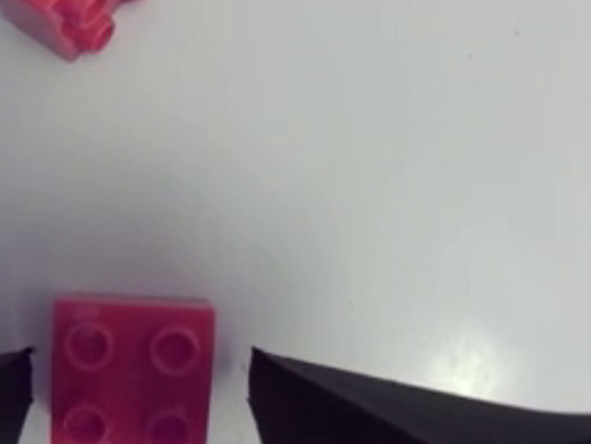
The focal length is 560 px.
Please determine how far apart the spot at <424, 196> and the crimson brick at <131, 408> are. approximately 0.084 m
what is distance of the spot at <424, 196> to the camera approximately 0.137 m
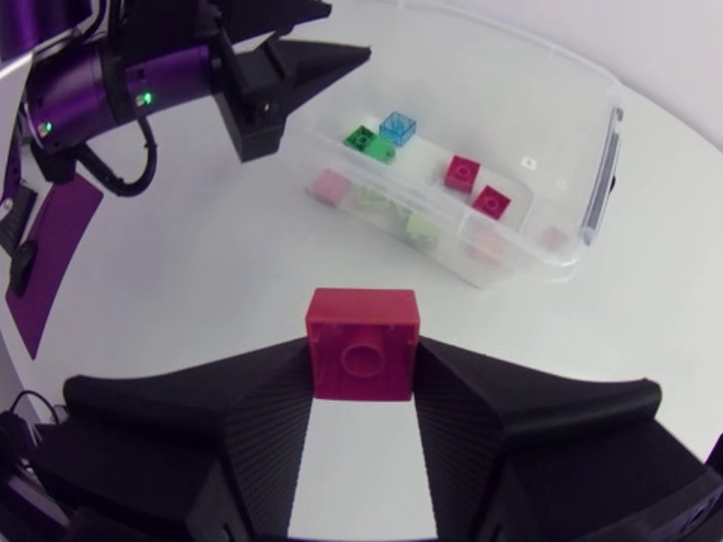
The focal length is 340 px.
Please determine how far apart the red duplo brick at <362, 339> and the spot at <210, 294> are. approximately 0.332 m
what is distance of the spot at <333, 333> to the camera approximately 0.094 m
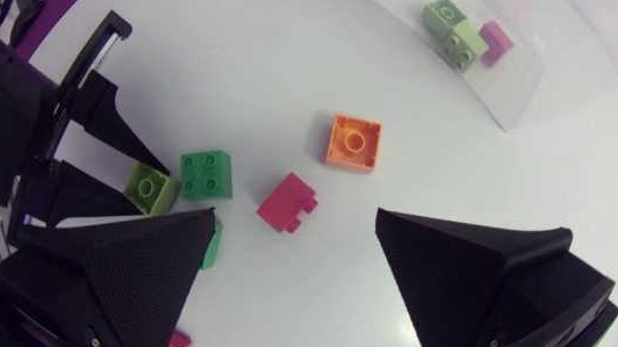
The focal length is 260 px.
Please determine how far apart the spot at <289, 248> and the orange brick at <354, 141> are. approximately 0.084 m
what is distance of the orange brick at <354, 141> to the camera approximately 0.170 m
